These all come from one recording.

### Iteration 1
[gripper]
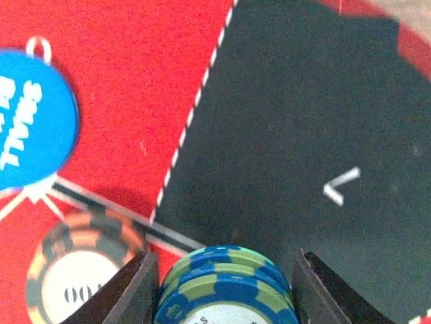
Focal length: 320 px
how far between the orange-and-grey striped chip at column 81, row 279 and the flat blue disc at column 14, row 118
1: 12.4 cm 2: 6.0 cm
2

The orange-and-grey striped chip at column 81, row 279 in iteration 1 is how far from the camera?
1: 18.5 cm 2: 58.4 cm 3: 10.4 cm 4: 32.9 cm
3


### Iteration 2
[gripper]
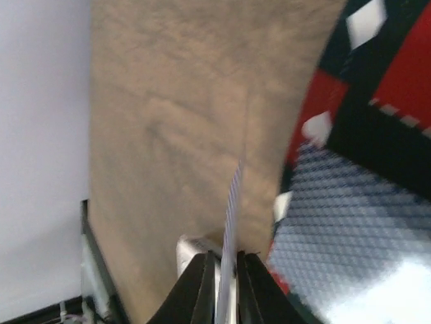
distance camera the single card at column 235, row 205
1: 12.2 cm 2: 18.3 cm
2

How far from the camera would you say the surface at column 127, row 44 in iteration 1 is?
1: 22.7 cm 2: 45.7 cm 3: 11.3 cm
3

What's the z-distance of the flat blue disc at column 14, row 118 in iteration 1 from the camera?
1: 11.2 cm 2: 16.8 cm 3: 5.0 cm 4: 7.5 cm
1

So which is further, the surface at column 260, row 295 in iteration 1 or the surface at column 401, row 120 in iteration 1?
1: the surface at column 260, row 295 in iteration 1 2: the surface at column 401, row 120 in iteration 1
2

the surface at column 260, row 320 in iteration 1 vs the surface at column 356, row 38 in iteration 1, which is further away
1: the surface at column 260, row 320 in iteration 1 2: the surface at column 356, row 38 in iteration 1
2

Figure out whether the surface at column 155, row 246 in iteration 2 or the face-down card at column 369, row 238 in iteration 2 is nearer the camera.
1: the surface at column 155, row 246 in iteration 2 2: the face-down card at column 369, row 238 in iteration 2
2

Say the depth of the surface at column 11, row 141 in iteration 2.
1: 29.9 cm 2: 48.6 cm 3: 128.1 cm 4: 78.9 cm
2

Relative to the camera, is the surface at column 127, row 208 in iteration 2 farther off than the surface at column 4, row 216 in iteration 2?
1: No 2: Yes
1

